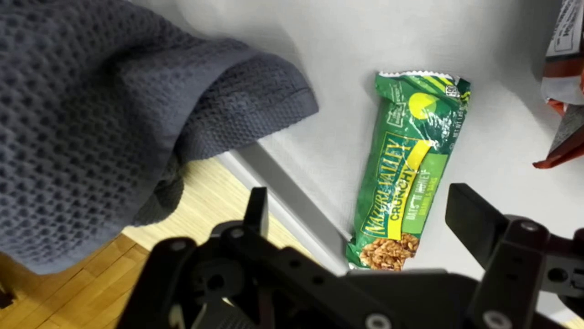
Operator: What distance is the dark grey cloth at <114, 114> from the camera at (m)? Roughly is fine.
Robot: roughly 0.14 m
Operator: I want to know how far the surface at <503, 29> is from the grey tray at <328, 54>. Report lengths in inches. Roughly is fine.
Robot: roughly 4 in
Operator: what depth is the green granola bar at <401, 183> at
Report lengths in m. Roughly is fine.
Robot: roughly 0.19 m
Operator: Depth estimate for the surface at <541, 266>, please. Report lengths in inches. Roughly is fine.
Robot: roughly 3 in
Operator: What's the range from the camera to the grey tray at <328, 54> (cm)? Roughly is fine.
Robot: roughly 18 cm
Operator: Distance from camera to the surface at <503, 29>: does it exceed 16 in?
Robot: no
